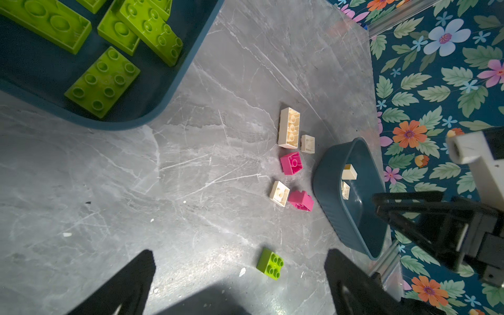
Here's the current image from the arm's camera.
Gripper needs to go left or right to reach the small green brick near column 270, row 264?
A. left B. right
B
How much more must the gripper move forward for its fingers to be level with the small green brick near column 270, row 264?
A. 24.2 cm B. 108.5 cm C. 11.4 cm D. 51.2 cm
C
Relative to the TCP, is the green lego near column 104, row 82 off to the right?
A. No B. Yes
A
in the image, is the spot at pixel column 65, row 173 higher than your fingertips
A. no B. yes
B
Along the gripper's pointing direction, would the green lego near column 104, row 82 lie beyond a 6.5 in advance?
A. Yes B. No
B
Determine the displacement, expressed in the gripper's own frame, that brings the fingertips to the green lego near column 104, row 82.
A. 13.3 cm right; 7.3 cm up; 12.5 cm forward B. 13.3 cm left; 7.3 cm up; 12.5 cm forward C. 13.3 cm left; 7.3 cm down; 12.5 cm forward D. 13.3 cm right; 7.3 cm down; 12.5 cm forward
B
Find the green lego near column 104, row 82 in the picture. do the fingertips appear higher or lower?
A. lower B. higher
A
